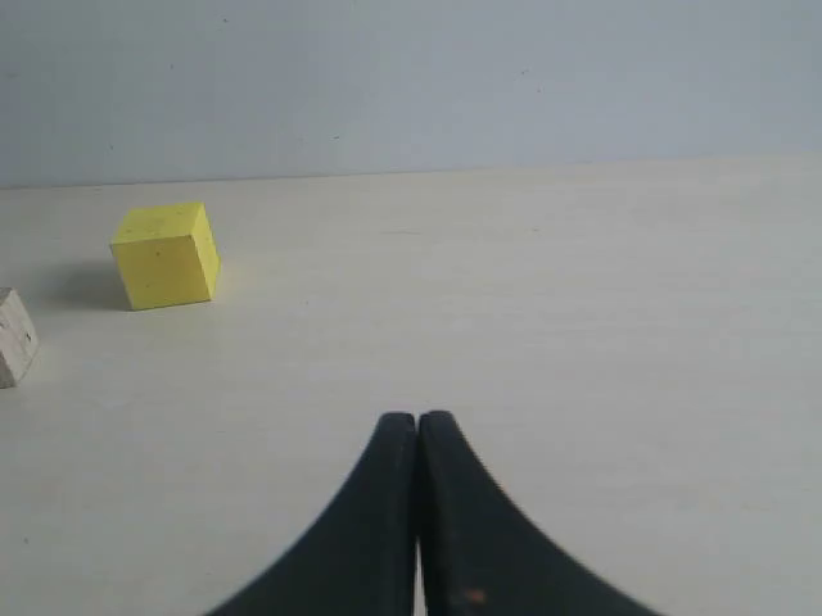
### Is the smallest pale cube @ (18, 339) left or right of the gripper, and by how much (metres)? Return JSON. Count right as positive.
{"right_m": -0.267}

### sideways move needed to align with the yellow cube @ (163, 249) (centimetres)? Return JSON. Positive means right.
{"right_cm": -18.0}

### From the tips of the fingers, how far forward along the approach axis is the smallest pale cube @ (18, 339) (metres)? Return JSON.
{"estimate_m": 0.302}

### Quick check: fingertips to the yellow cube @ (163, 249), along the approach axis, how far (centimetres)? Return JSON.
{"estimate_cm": 35.4}

